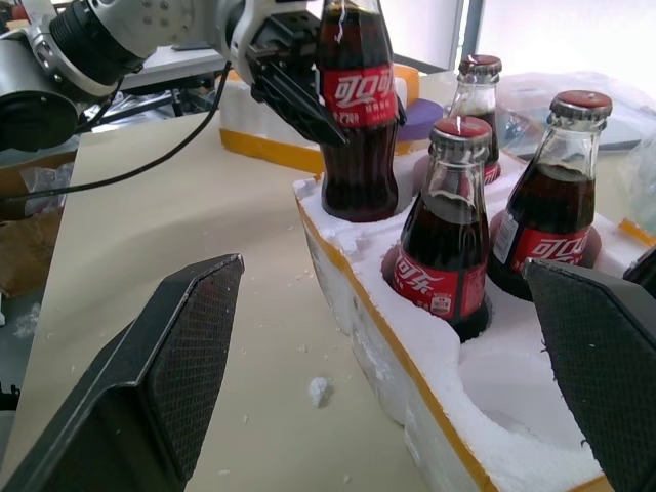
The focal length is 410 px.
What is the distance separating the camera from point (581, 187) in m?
0.21

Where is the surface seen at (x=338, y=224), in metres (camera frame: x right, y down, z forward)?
(0.010, -0.015, 0.278)

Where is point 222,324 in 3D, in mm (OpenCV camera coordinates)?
(-22, 17, 86)

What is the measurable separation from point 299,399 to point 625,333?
0.25 meters

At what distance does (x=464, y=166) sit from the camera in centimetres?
18.6

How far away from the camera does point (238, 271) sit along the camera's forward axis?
9.9 centimetres

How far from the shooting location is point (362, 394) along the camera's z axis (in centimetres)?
28.7

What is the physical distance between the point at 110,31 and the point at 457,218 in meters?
0.27

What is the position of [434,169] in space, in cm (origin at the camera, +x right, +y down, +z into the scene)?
(5.3, -3.7, 19.5)

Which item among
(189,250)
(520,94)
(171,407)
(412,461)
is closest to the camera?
(171,407)

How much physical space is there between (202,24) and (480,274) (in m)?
0.25

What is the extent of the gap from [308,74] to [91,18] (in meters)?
0.15

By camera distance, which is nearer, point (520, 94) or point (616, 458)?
point (616, 458)

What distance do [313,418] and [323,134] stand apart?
0.624 feet

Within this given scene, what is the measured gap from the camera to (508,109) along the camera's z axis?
0.62 meters

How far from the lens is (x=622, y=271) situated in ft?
0.70

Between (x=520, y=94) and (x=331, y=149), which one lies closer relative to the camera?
(x=331, y=149)

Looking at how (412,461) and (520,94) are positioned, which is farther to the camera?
(520,94)

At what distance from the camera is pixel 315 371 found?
12.00 inches

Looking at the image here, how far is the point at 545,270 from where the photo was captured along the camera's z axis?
9.3 cm

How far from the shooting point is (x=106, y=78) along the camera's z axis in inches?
12.06

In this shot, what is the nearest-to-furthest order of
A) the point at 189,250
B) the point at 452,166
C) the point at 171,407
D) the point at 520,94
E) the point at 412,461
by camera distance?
1. the point at 171,407
2. the point at 452,166
3. the point at 412,461
4. the point at 189,250
5. the point at 520,94

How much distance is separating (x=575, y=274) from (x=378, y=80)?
193 mm
